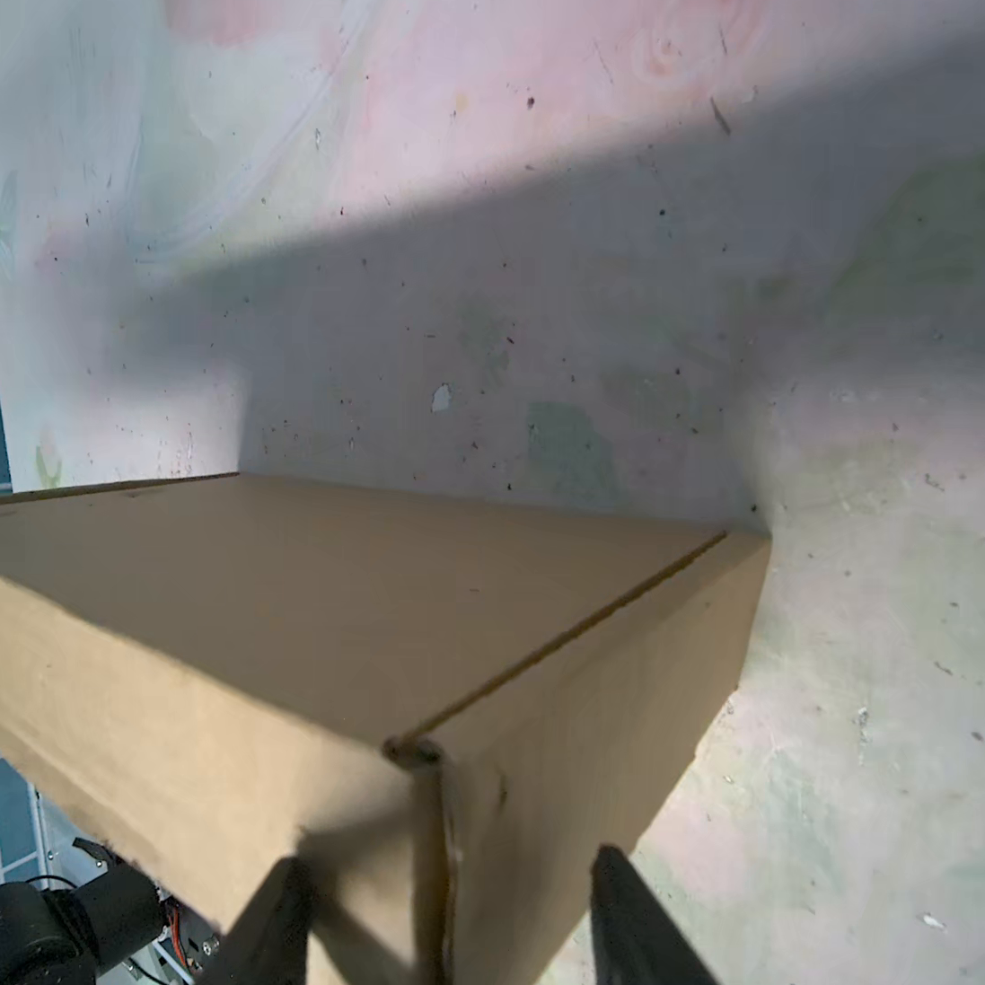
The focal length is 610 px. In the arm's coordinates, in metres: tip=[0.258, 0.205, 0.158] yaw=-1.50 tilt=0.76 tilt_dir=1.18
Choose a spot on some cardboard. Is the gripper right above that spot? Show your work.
Cardboard: at (418, 690)
Going straight down, the gripper lands at: (435, 882)
Offset right in the image ~ -0.003 m
Offset up in the image ~ 0.029 m
Image right, in the arm's axes = (cos(yaw), sin(yaw)) = (cos(-1.50), sin(-1.50)) = (0.071, -0.997)
Image up, in the arm's axes = (-sin(yaw), cos(yaw)) = (0.997, 0.071)
Move = offset right * image right + offset up * image up = -0.003 * (0.071, -0.997) + 0.029 * (0.997, 0.071) = (0.029, 0.005) m
Goal = tip + move = (0.258, 0.205) + (0.029, 0.005) = (0.287, 0.210) m
Length of the move = sqrt(0.029**2 + 0.005**2) = 0.029 m
Lined up (within 0.02 m)? 0.029 >= 0.02, so no
